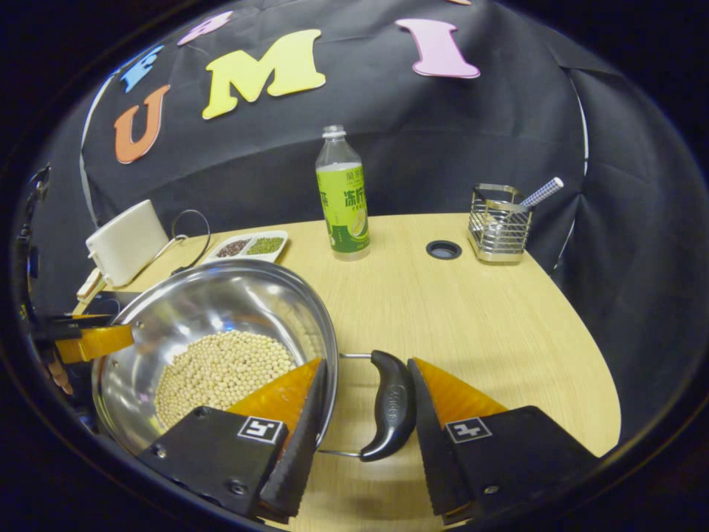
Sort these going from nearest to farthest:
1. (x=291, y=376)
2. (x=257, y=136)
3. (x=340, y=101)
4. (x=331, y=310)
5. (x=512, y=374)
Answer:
(x=291, y=376) → (x=512, y=374) → (x=331, y=310) → (x=340, y=101) → (x=257, y=136)

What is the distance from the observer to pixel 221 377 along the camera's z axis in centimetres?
17.4

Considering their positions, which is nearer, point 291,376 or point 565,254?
point 291,376

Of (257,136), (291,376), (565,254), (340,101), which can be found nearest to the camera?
(291,376)

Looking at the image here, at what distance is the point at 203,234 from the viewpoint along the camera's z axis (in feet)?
2.12

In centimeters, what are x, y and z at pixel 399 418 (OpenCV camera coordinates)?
(1.9, 7.6, 8.3)

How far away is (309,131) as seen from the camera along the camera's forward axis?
489mm

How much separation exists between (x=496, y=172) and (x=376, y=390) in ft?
2.06

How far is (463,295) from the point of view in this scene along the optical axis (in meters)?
0.26

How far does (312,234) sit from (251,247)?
11.9 centimetres

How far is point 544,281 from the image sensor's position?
0.25m

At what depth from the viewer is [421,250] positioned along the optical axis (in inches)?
14.03

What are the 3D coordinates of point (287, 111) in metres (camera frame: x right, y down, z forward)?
(-0.172, -0.440, 0.458)

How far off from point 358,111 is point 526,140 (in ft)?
1.49

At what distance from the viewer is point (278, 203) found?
1.969ft

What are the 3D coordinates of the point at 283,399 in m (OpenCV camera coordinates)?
(-0.033, 0.069, 0.090)

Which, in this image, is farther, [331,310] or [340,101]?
[340,101]

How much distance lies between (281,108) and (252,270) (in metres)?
0.52

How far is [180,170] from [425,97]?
0.71 meters

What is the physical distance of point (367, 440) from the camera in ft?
0.43

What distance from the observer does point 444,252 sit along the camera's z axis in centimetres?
34.4

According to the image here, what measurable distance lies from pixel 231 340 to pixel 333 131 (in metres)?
0.30

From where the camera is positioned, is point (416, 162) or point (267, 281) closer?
point (267, 281)
